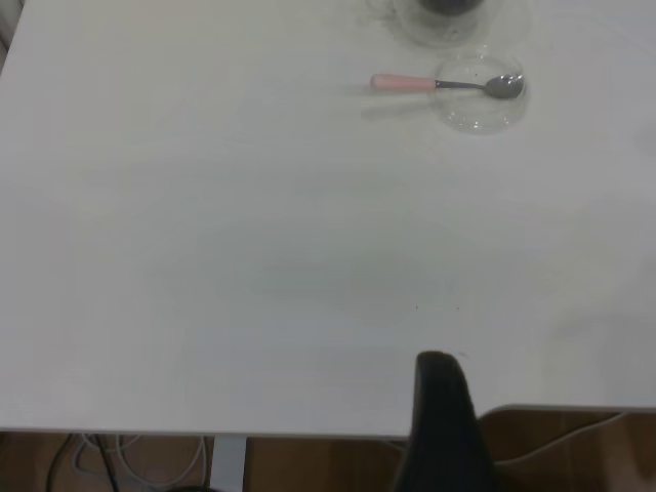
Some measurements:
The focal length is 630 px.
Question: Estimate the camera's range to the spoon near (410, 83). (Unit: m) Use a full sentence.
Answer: The range from the camera to the spoon near (410, 83) is 0.577 meters.

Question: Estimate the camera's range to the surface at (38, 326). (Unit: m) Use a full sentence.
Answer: The range from the camera to the surface at (38, 326) is 0.481 meters.

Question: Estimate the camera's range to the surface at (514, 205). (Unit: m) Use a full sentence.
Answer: The range from the camera to the surface at (514, 205) is 0.529 meters.

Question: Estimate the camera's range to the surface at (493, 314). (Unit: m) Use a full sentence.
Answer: The range from the camera to the surface at (493, 314) is 0.487 meters.

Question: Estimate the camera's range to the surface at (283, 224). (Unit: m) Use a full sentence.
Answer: The range from the camera to the surface at (283, 224) is 0.520 meters.

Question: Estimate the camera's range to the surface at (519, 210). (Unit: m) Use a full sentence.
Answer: The range from the camera to the surface at (519, 210) is 0.527 meters.

